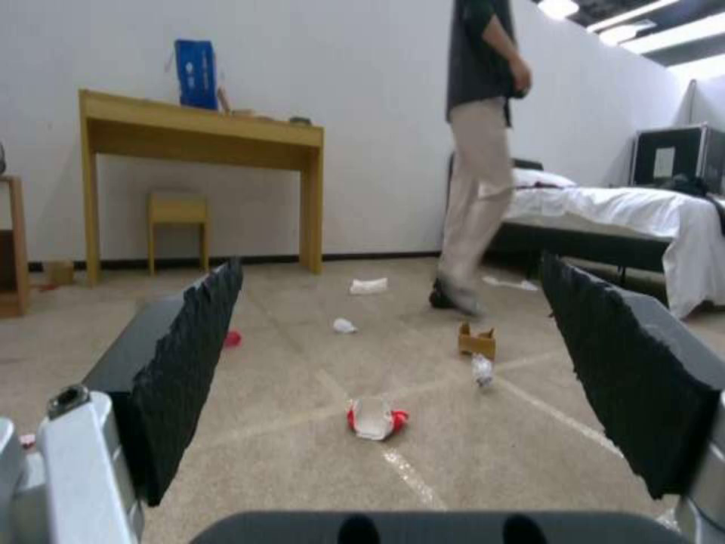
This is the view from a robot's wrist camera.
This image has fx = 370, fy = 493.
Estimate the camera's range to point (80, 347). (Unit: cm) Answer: It's roughly 128.3cm from the lens.
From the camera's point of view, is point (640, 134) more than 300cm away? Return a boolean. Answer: true
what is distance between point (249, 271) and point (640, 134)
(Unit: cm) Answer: I get 556.0cm.
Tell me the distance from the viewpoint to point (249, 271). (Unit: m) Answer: 2.605m from the camera.
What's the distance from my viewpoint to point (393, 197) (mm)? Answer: I'd estimate 3390mm.
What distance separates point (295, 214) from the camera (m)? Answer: 2.991m, roughly.
